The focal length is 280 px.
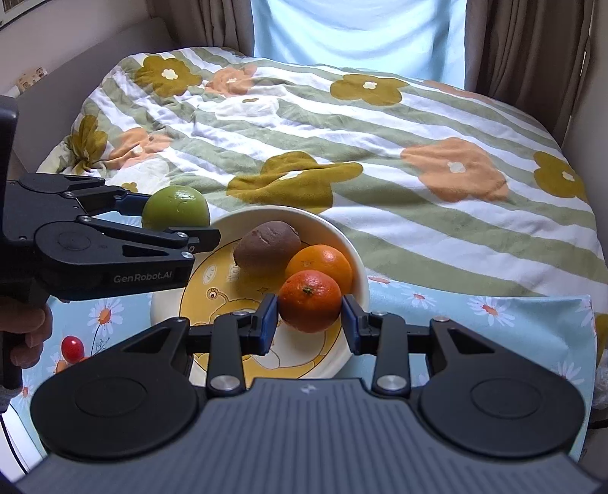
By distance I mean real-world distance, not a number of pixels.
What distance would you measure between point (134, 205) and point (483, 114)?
1.005 meters

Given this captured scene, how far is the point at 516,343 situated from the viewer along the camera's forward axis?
0.206 m

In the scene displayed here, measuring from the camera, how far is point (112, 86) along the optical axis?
2.797ft

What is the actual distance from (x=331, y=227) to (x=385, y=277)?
24.2 centimetres

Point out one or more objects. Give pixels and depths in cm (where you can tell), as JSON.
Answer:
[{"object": "brown kiwi", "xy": [267, 247], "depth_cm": 25.6}, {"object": "small red cherry tomato", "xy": [72, 348]}, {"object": "striped floral quilt", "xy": [342, 125], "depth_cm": 75.9}, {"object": "blue daisy-print cloth", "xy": [494, 322], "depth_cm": 22.7}, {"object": "lighter orange", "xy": [321, 261], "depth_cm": 22.7}, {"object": "bowl", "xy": [355, 261], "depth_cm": 24.2}]

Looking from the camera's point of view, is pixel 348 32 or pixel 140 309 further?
pixel 348 32

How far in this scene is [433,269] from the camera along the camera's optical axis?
0.462 meters

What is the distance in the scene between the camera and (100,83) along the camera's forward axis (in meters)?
0.911

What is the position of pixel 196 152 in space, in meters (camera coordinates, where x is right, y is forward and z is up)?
(-0.325, 0.765, 0.242)

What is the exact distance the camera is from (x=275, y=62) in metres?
1.051

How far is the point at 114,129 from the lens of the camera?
813mm

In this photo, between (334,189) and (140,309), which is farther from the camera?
(334,189)

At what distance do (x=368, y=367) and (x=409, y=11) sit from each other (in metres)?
1.388

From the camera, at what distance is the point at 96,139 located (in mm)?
780

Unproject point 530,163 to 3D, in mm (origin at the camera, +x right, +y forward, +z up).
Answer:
(652, 618, 206)

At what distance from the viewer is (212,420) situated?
4.4 cm

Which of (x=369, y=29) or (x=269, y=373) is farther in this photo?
(x=369, y=29)

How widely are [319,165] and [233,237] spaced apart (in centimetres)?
40.7
